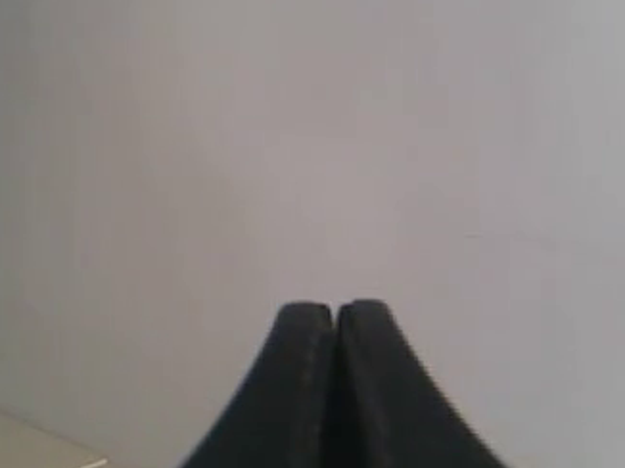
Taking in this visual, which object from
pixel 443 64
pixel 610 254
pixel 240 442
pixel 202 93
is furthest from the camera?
pixel 202 93

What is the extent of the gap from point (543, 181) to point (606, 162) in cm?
5.7

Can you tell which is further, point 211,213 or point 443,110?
point 211,213

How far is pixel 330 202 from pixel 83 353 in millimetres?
455

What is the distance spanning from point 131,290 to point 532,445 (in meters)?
0.519

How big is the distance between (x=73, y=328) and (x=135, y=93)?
0.329m

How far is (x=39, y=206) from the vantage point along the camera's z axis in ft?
4.052

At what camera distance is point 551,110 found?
778 mm

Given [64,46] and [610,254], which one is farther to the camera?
[64,46]

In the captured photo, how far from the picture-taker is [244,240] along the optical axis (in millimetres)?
1023

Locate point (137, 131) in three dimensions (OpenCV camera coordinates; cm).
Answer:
(-20.5, -11.9, 109.8)

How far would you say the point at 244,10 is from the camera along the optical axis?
0.965 metres

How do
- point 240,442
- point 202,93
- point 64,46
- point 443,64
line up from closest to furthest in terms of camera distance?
1. point 240,442
2. point 443,64
3. point 202,93
4. point 64,46

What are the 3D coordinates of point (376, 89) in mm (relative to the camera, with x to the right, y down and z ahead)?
(61, -136, 881)

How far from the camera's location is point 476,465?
84mm

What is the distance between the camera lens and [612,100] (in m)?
0.745

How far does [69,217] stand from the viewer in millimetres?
1200

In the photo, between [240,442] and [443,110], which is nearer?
[240,442]

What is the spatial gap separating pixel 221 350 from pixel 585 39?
536mm

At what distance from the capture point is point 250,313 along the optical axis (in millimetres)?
1035

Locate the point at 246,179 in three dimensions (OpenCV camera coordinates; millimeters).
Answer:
(-70, -58, 1006)

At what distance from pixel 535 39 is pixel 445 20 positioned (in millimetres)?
88

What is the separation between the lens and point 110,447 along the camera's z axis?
1.220m
